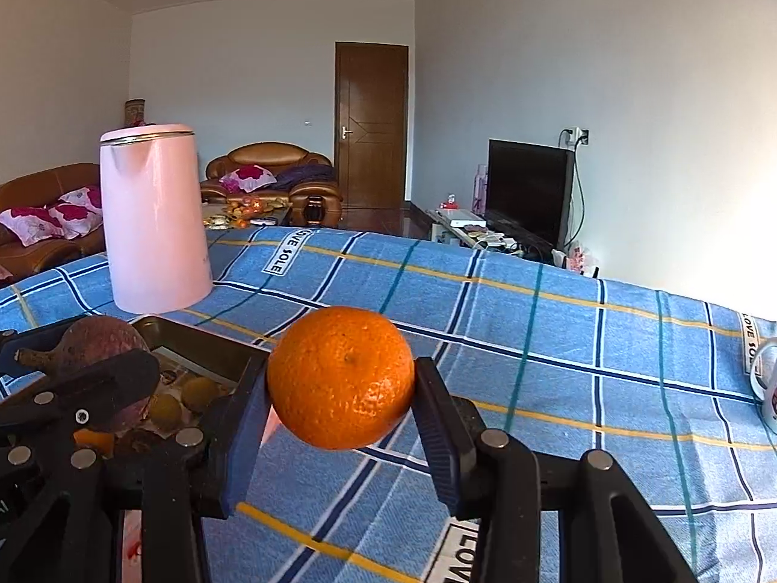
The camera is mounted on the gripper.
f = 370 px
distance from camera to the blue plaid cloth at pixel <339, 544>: 15.7 cm
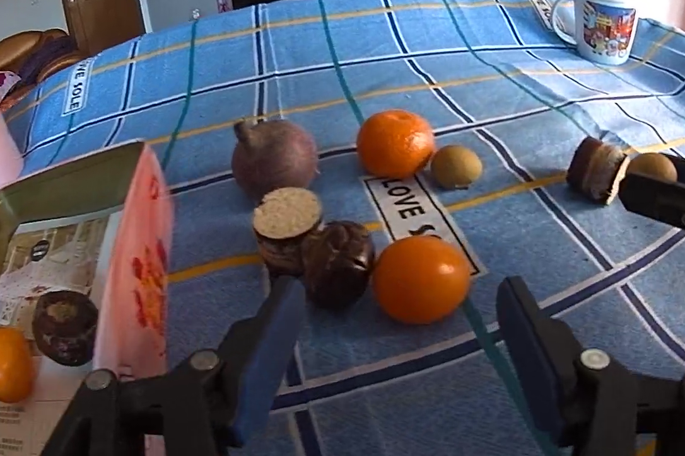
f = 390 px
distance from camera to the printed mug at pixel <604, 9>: 37.8 cm
